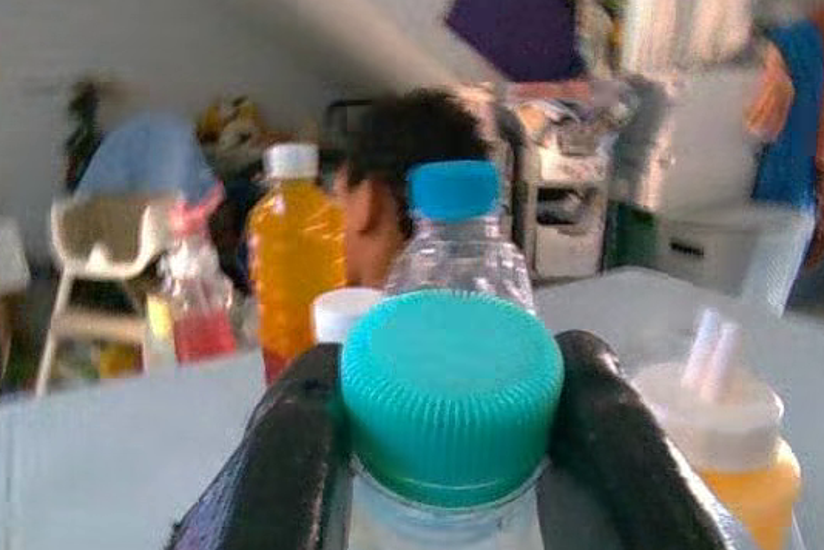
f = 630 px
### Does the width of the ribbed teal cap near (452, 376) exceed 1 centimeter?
yes

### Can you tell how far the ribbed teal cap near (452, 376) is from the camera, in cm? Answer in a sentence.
I'd estimate 8.0 centimeters.

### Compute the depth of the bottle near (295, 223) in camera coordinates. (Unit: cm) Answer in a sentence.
I'd say 41.3 centimeters.

